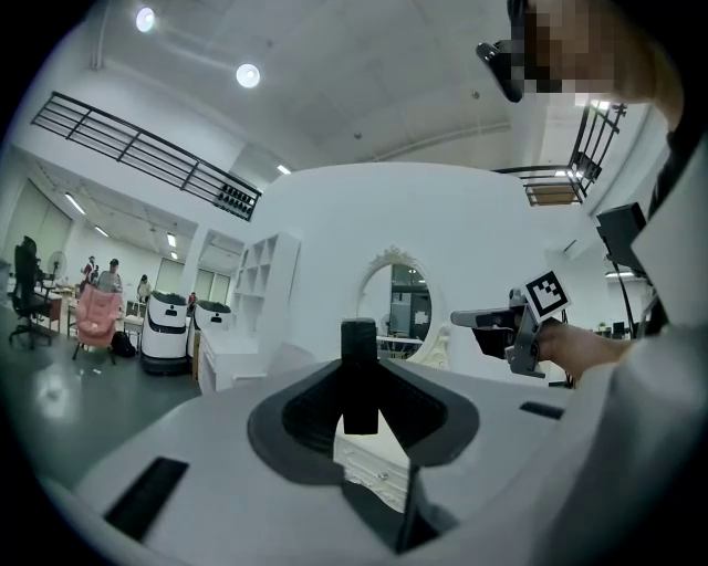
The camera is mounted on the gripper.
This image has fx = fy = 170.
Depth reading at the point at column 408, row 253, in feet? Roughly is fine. About 3 ft
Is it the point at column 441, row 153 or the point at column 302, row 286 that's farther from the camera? The point at column 441, row 153
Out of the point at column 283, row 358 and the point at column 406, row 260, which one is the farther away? The point at column 283, row 358
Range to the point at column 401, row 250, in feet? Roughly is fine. About 3 ft
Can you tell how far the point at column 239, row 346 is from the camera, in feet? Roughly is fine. About 4 ft
